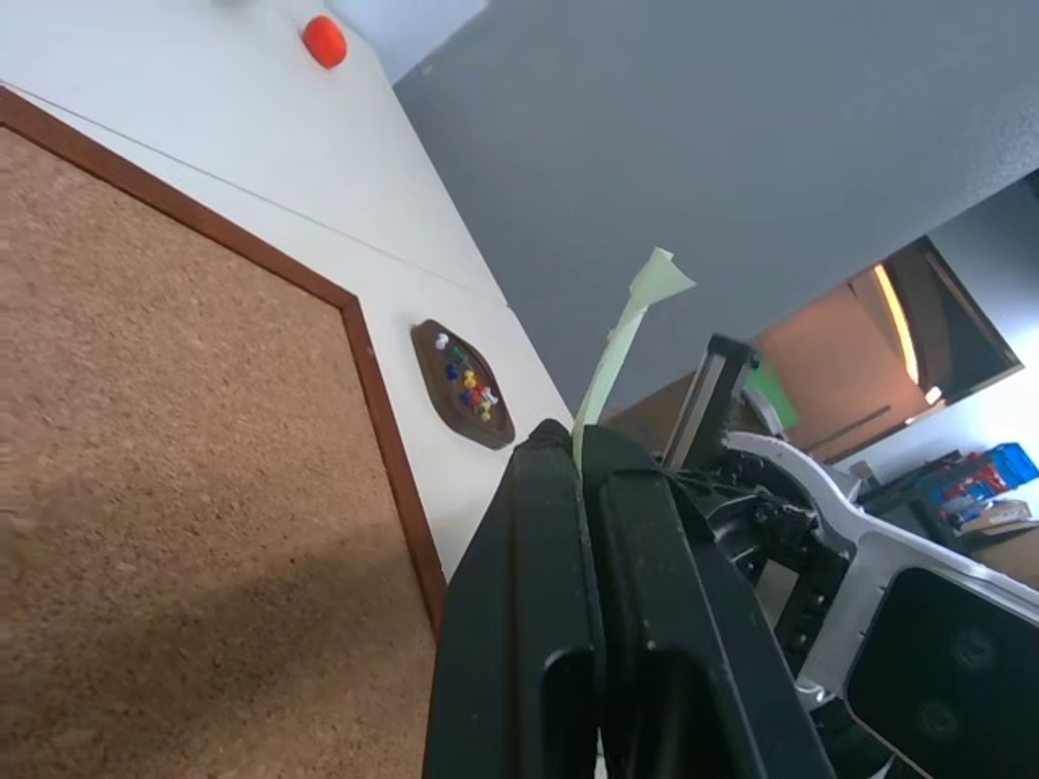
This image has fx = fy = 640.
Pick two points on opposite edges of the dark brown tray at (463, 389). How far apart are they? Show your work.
True span ≈ 9.4 cm
Opposite edges: (432, 320), (489, 447)
Span in the image = √((489 - 432)² + (447 - 320)²) = 139 px
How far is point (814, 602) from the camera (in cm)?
15.9
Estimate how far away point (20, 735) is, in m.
0.12
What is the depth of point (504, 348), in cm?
63.4
